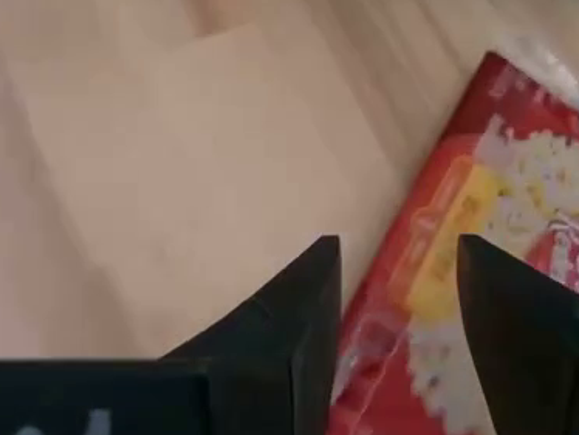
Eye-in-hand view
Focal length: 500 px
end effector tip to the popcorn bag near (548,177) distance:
11 centimetres
